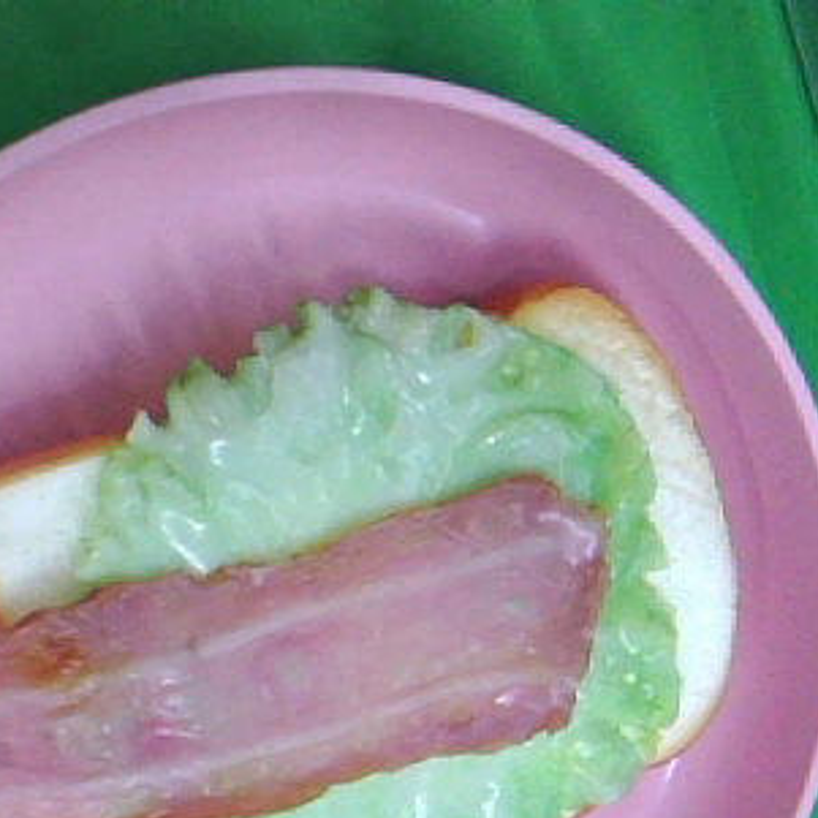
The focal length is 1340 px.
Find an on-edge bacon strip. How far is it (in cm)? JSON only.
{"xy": [145, 713], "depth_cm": 22.2}
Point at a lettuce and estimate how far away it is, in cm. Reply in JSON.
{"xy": [373, 406], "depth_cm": 22.6}
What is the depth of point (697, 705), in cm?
25.9
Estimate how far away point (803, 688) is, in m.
0.264
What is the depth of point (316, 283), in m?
0.241
